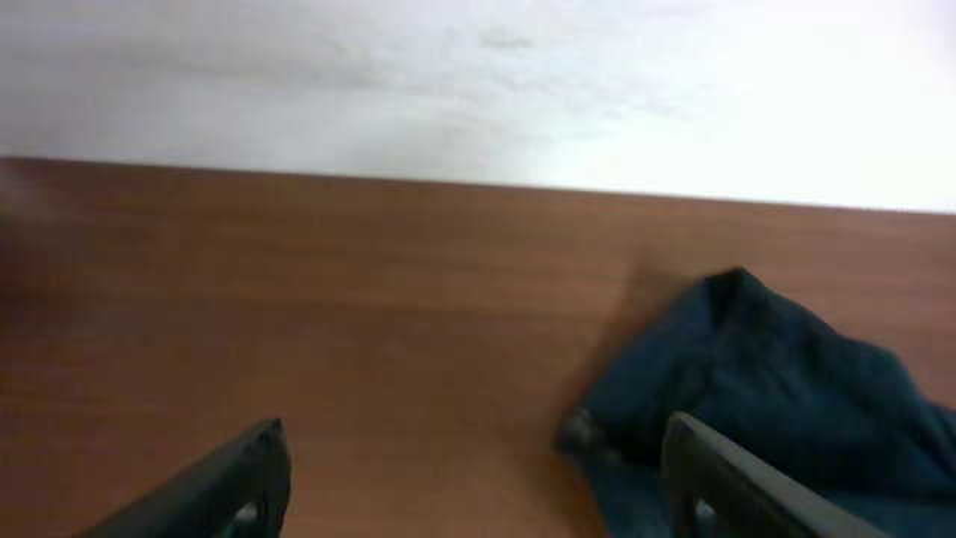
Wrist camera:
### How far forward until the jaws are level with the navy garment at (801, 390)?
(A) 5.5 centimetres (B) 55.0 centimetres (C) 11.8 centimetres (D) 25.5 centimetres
(D) 25.5 centimetres

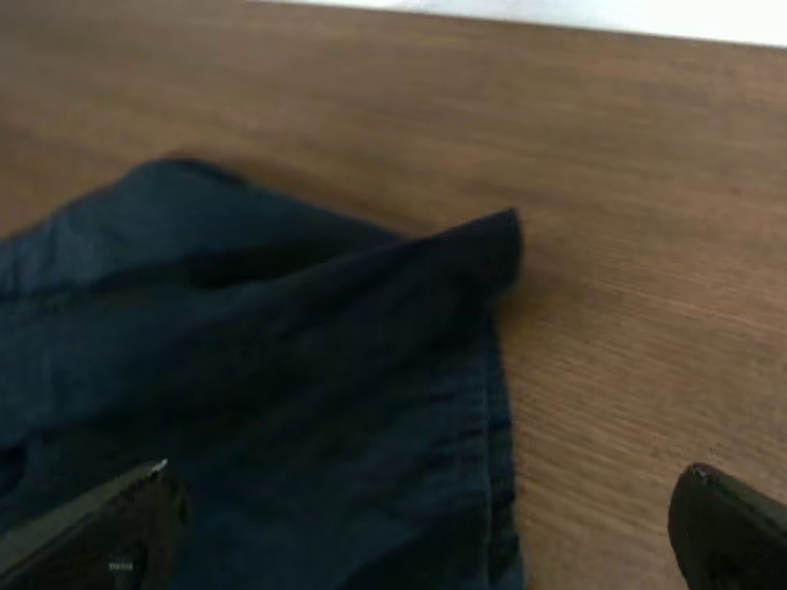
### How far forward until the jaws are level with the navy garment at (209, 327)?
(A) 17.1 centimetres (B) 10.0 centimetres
(A) 17.1 centimetres

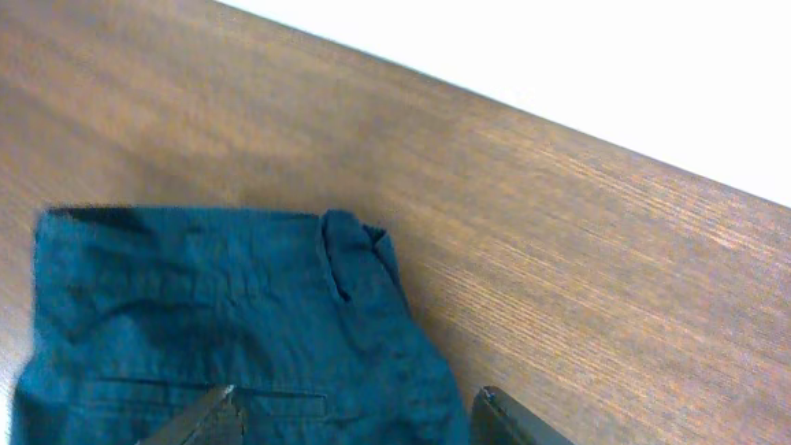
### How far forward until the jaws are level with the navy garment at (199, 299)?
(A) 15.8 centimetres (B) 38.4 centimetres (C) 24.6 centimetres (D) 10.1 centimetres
(A) 15.8 centimetres

